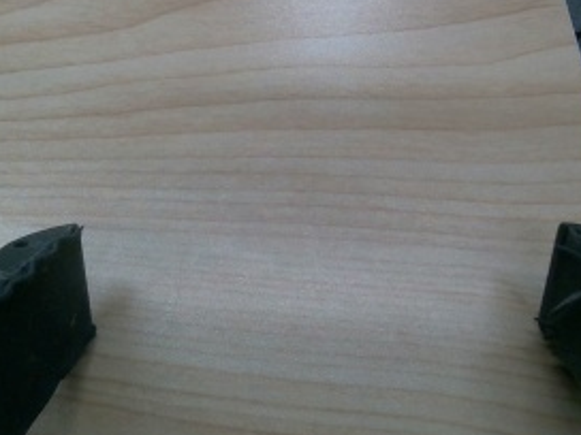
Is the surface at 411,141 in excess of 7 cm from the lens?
yes

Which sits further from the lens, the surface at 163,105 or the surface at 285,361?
surface at 163,105

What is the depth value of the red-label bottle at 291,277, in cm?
not in the image

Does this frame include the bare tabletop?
yes

